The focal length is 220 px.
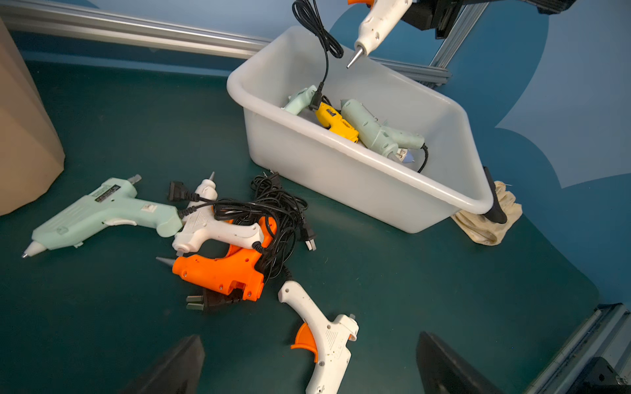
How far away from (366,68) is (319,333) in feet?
1.512

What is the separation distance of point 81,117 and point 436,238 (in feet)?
1.945

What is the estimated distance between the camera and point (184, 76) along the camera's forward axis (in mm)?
430

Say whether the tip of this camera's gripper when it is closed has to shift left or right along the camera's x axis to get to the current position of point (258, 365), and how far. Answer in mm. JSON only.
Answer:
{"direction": "left", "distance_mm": 56}

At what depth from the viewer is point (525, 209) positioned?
22.88 inches

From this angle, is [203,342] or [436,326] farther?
[436,326]

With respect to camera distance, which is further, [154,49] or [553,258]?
[553,258]

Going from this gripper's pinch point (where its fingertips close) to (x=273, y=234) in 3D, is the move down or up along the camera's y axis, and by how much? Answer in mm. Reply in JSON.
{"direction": "up", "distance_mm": 25}

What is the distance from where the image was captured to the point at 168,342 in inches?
8.63

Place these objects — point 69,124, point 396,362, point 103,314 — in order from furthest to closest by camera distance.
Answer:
point 69,124 → point 396,362 → point 103,314

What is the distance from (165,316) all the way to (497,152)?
0.820 meters

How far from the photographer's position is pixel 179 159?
331 millimetres

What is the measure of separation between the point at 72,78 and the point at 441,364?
56.1 cm

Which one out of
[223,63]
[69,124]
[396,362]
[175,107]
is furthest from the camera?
[223,63]

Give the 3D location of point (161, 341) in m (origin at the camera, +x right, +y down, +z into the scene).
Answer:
(-0.148, 0.119, 0.218)

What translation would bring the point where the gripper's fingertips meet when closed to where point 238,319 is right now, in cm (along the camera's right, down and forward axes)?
(-8.1, 6.1, 15.1)

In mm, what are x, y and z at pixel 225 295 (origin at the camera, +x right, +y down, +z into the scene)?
(-93, 84, 241)

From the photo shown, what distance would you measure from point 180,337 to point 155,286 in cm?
5.9

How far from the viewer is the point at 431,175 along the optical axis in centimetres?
43.4

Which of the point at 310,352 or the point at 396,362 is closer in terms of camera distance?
the point at 310,352

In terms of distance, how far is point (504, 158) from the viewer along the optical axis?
607mm

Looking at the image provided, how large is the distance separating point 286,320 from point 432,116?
48.5 cm

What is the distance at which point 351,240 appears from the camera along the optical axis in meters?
0.348

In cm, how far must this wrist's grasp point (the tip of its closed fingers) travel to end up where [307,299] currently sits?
16.9

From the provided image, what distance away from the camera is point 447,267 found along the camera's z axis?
1.238 ft

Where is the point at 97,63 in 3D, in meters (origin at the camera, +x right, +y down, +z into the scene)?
(-0.366, -0.240, 0.378)

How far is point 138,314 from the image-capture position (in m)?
0.224
